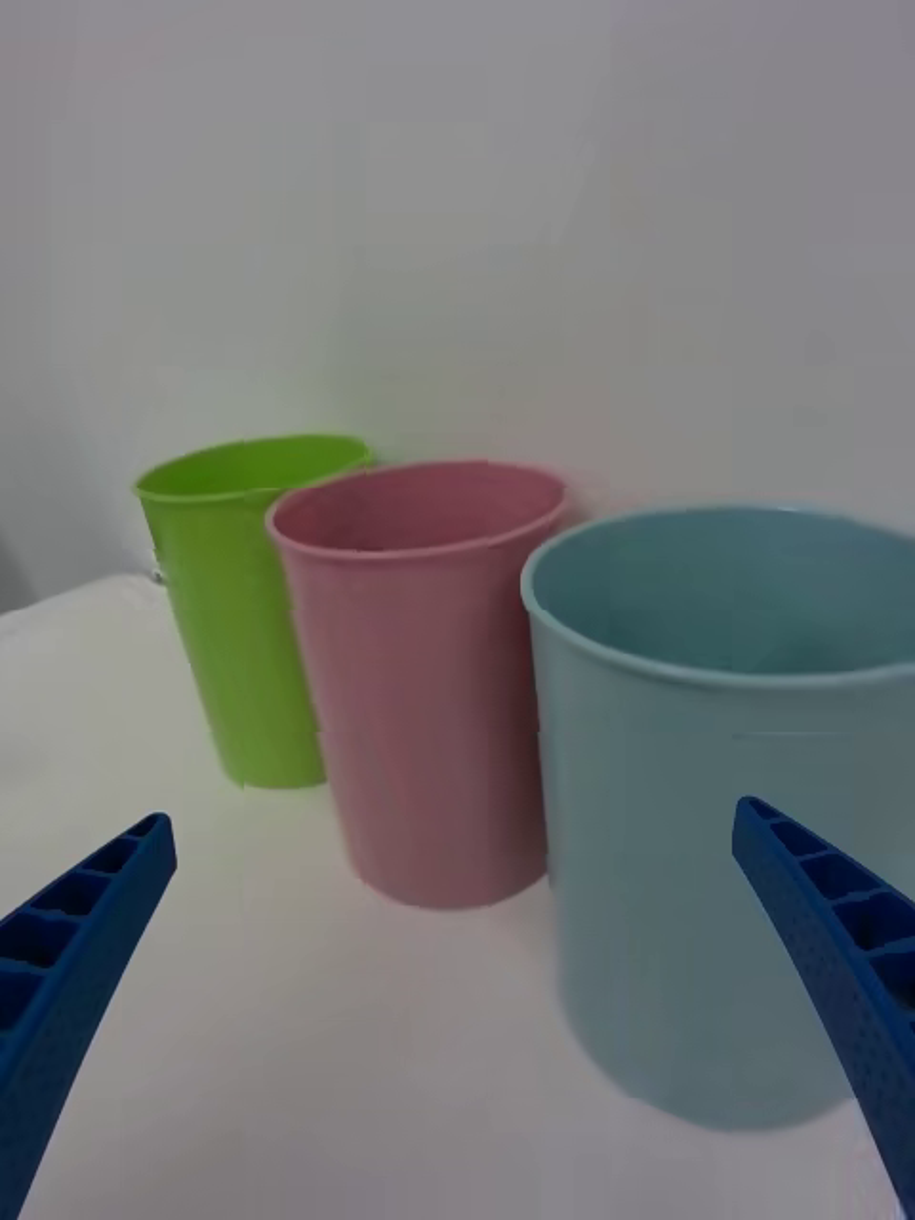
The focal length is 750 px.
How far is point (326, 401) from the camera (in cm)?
57.1
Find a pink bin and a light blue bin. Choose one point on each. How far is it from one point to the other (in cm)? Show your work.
Pink bin: at (414, 637), depth: about 34.8 cm
Light blue bin: at (662, 675), depth: about 22.5 cm
Offset across the image: about 8.0 cm
Depth offset = 34.8 - 22.5 = 12.3 cm
Straight-line distance = sqrt(offset across the image^2 + depth offset^2) = sqrt(8.0^2 + 12.3^2) = 14.7 cm
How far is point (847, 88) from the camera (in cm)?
28.8
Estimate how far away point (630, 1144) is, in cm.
30.7
